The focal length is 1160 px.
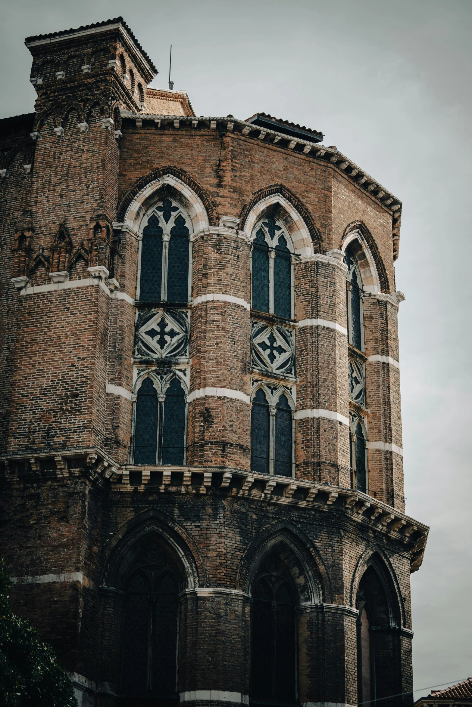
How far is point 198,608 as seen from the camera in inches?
1057

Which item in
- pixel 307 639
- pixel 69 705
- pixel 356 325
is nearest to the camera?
pixel 69 705

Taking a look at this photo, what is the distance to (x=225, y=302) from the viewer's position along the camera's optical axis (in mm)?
30016

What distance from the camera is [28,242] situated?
30.2m

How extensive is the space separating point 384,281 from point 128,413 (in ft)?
31.0

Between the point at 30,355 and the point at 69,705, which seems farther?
the point at 30,355

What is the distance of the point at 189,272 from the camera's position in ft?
101

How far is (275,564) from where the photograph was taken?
28.7 m

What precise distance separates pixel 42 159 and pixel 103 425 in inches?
309

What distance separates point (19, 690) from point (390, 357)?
52.5ft

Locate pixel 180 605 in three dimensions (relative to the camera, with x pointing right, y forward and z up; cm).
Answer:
(-131, 2748, -597)

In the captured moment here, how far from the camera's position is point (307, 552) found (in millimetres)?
28531

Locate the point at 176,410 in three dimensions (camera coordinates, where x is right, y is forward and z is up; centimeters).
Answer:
(-152, 2952, -146)

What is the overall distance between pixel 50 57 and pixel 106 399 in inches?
403

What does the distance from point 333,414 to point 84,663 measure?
9.17 metres

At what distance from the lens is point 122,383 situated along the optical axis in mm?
29297

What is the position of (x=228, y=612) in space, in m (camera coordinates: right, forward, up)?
(-0.18, 26.88, -6.01)

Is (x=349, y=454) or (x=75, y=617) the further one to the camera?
(x=349, y=454)

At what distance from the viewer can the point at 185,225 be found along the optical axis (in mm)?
31328

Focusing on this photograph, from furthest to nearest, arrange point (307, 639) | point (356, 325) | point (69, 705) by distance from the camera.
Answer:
1. point (356, 325)
2. point (307, 639)
3. point (69, 705)

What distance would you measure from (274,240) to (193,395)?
5425 mm

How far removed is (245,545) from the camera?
27.7 metres

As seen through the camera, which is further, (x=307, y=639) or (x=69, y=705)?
(x=307, y=639)
